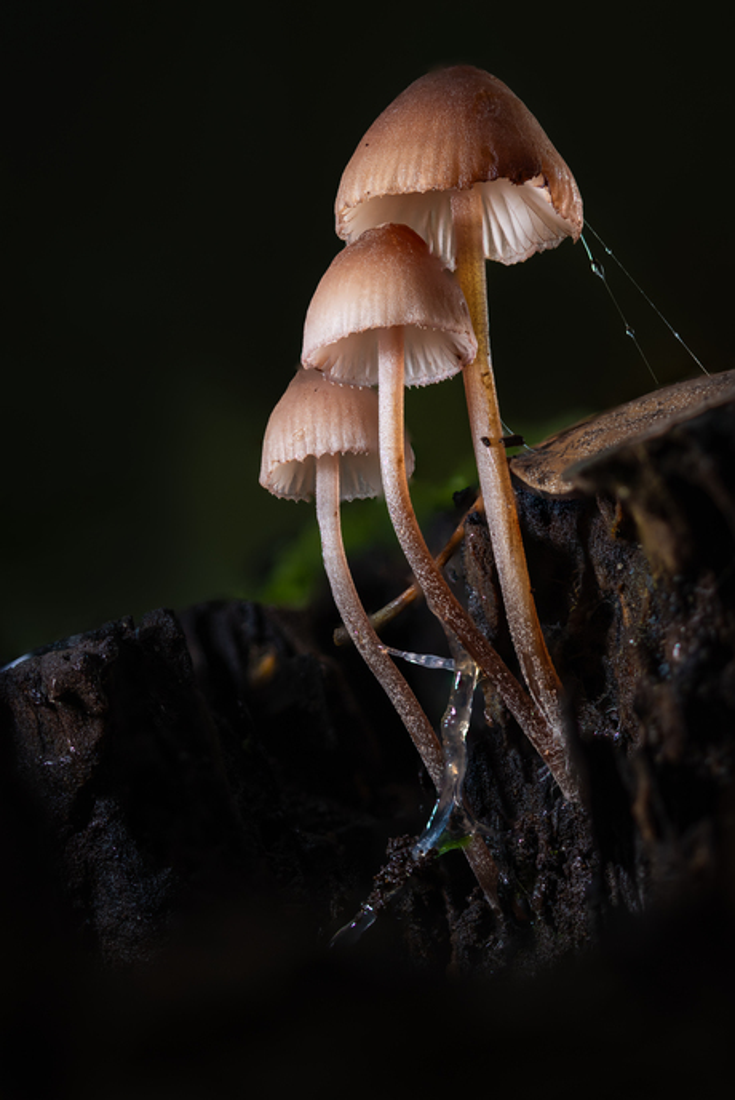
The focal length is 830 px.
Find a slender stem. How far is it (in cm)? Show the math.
Position in the image: (500, 472)
Edges: (452, 194), (563, 741)
Span in the image = √((563 − 452)² + (741 − 194)²) = 558 px
True span ≈ 5.2 cm
Depth = focal length × true span ÷ span in the image = 830 × 5.2 ÷ 558 = 7.7 cm
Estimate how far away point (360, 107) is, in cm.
10.6
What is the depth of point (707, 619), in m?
0.051
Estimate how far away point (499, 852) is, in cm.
7.7
